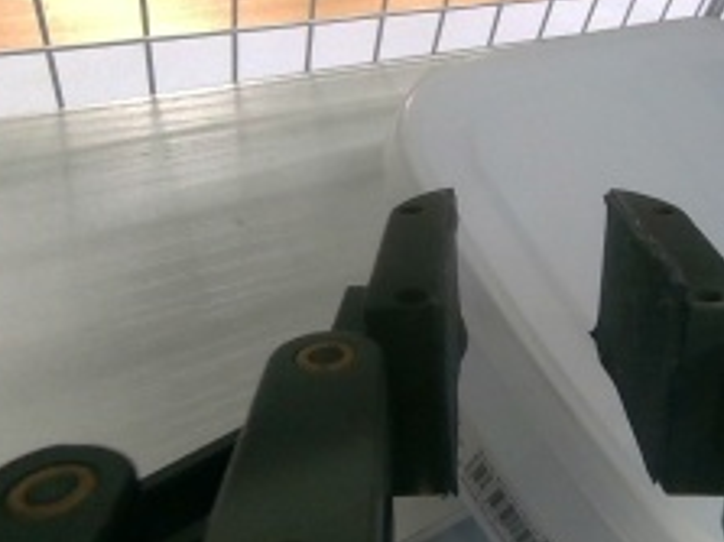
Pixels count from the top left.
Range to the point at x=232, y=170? The camera sees the point at x=232, y=170 at a depth of 213 mm.
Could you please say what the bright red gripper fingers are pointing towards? The gripper fingers are black, not red.
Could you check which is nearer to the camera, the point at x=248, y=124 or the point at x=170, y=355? In the depth comparison of the point at x=248, y=124 and the point at x=170, y=355, the closer one is the point at x=170, y=355.
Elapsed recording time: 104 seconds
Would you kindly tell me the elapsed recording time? 104 seconds
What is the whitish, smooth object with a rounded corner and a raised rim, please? A plastic container
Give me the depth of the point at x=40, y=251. The scene depth at the point at x=40, y=251 is 187 mm.
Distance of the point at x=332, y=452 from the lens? Along the camera's viewing axis, the point at x=332, y=452 is 59 mm out.
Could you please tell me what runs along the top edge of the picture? It is a wire grid with thin grey bars.
